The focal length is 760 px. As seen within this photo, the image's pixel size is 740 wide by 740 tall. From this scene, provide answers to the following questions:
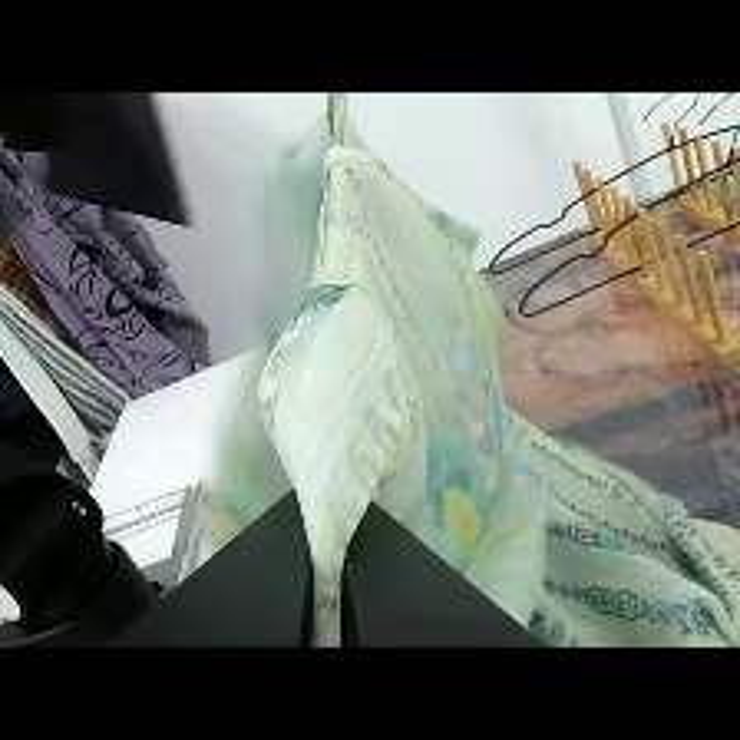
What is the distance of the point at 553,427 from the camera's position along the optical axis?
650 millimetres

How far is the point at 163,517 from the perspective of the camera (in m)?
0.82

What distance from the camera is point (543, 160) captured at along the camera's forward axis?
3.365 ft

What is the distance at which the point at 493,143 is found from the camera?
102.1 cm

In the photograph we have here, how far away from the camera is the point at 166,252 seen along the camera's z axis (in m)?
1.17

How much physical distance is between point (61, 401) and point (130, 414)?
145 mm

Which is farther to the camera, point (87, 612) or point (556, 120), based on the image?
point (556, 120)

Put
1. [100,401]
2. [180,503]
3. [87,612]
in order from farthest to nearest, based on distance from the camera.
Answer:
[100,401], [180,503], [87,612]

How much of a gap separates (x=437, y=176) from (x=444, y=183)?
13 mm

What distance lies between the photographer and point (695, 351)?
2.133ft

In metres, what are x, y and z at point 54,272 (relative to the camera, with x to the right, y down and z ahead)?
(-0.421, -0.214, 1.199)

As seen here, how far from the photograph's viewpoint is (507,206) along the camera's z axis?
1061mm

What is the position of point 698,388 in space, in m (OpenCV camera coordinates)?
(0.304, -0.016, 0.613)

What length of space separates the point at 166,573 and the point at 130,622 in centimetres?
11.7

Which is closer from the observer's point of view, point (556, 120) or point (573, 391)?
point (573, 391)

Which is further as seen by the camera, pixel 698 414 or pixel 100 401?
pixel 100 401

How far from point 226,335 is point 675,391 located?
75.0 cm

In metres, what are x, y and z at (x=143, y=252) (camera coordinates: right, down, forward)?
(-0.275, -0.241, 1.173)

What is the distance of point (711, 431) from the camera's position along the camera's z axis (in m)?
0.57

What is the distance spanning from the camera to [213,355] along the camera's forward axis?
1.23 metres

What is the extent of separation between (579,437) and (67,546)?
1.339 feet

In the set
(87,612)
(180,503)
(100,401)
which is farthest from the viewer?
(100,401)

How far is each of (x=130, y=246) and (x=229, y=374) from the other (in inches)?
10.66
